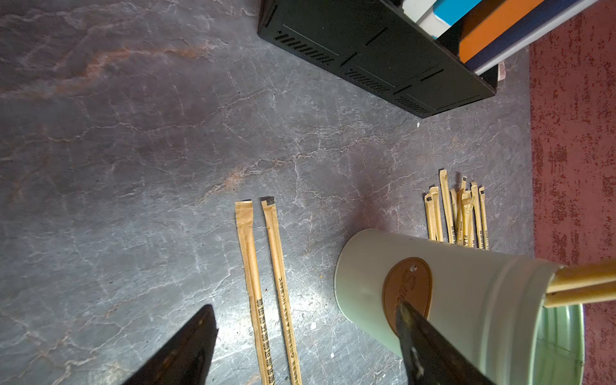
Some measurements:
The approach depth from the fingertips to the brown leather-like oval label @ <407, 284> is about 5.7 cm.
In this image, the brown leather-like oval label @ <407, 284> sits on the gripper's right.
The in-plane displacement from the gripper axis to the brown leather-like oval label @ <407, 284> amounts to 7.9 cm right and 4.8 cm down.
